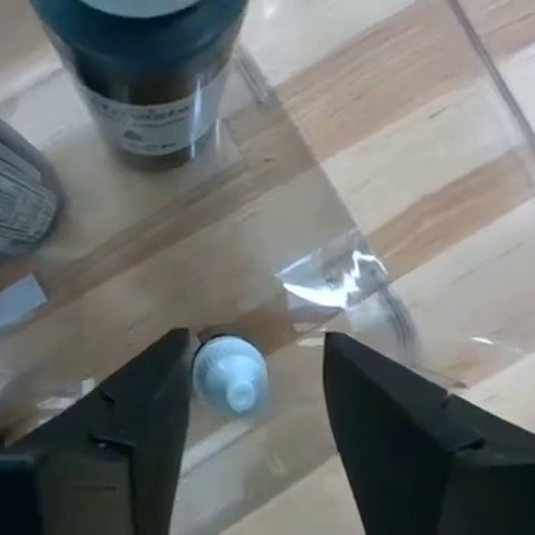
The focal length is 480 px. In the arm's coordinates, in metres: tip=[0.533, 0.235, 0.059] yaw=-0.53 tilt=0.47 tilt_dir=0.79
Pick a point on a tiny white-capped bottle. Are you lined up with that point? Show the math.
Tiny white-capped bottle: at (231, 370)
Going straight down, the gripper lands at: (241, 347)
Gap right in the image ≈ -0.009 m
Gap up in the image ≈ -0.002 m
Image right, in the arm's axes = (cos(yaw), sin(yaw)) = (cos(-0.53), sin(-0.53)) = (0.863, -0.506)
Image up, in the arm's axes = (-sin(yaw), cos(yaw)) = (0.506, 0.863)
Move = gap right × image right + gap up × image up = -0.009 × (0.863, -0.506) + (-0.002) × (0.506, 0.863) = (-0.009, 0.003) m
New position = tip + move = (0.533, 0.235) + (-0.009, 0.003) = (0.524, 0.238) m
Length of the move = √((-0.009)² + 0.003²) = 0.009 m
Lined up (within 0.02 m)? 0.009 < 0.02, so yes
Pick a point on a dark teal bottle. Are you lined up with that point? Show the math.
Dark teal bottle: at (144, 75)
Going straight down, the gripper lands at: (241, 347)
Gap right in the image ≈ -0.026 m
Gap up in the image ≈ 0.048 m
Image right, in the arm's axes = (cos(yaw), sin(yaw)) = (cos(-0.53), sin(-0.53)) = (0.863, -0.506)
Image up, in the arm's axes = (-sin(yaw), cos(yaw)) = (0.506, 0.863)
Move = gap right × image right + gap up × image up = -0.026 × (0.863, -0.506) + 0.048 × (0.506, 0.863) = (0.002, 0.055) m
New position = tip + move = (0.533, 0.235) + (0.002, 0.055) = (0.535, 0.290) m
Length of the move = √(0.002² + 0.055²) = 0.055 m
Lined up (within 0.02 m)? 0.055 ≥ 0.02, so no
